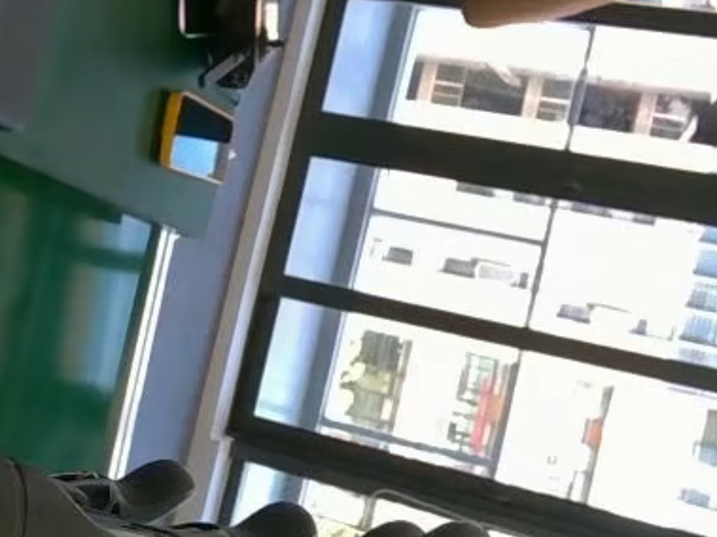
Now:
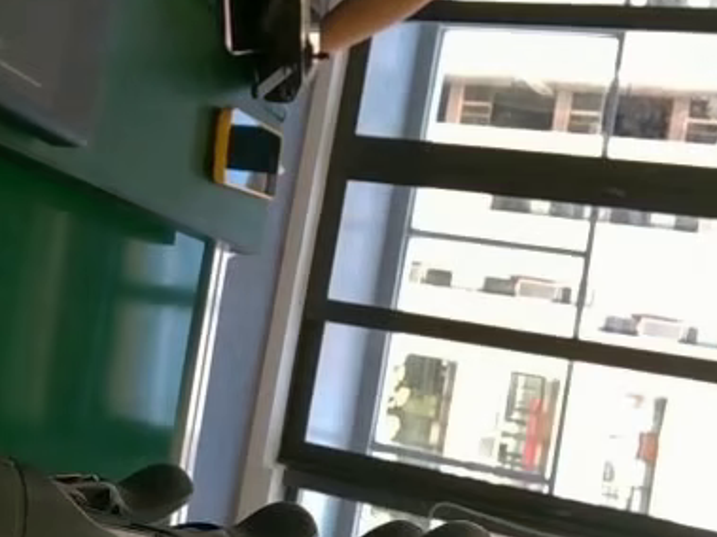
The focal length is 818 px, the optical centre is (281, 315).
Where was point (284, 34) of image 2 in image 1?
[239, 20]
